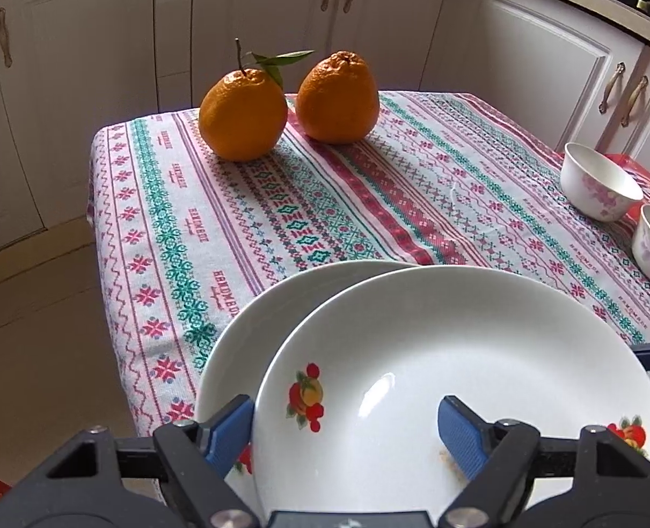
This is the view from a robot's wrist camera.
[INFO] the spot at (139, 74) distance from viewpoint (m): 0.778
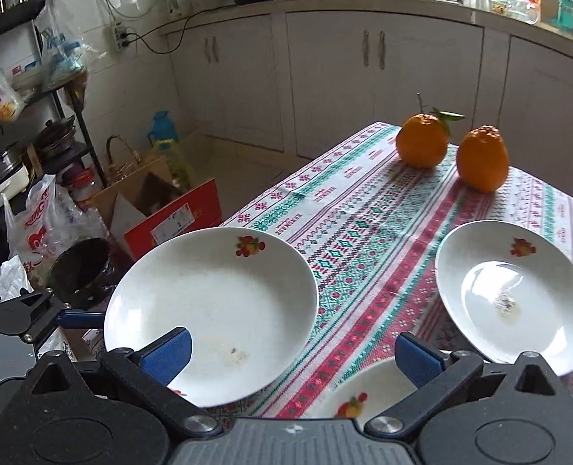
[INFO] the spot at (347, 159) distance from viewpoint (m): 0.450
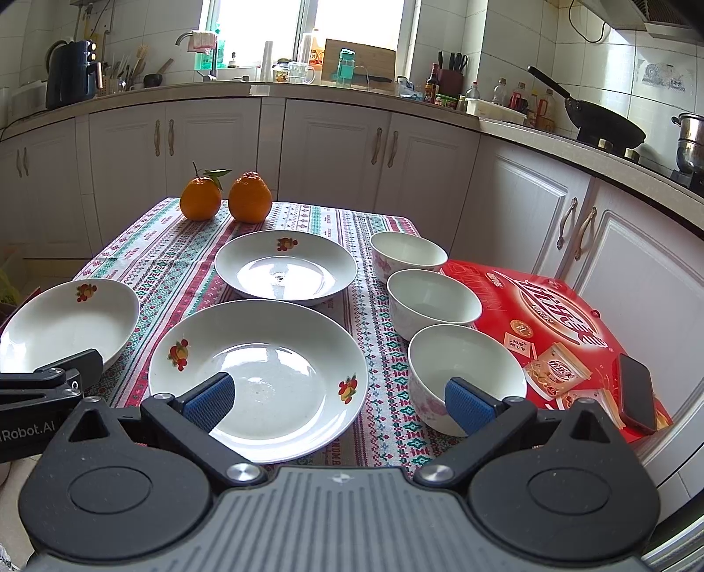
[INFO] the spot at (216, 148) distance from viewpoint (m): 1.043
